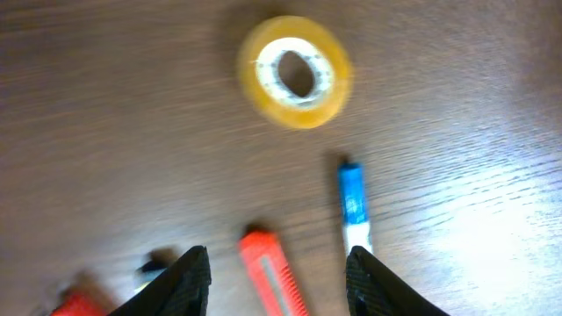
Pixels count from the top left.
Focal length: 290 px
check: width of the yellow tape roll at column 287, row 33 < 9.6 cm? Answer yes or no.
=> Yes.
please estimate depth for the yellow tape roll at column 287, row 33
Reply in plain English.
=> 14.0 cm from the camera.
